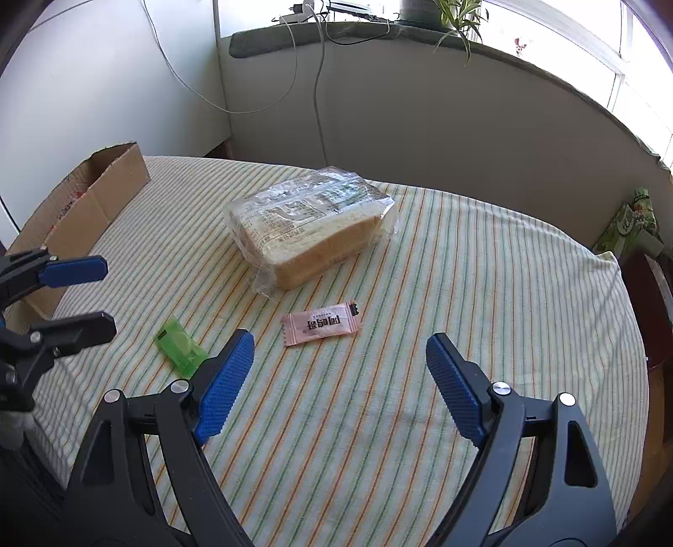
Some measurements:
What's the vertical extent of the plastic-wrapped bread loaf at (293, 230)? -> 3.9 centimetres.
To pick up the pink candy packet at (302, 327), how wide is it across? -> 1.8 centimetres.
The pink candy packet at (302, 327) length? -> 4.8 centimetres.
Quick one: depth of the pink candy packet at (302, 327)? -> 15.9 centimetres.
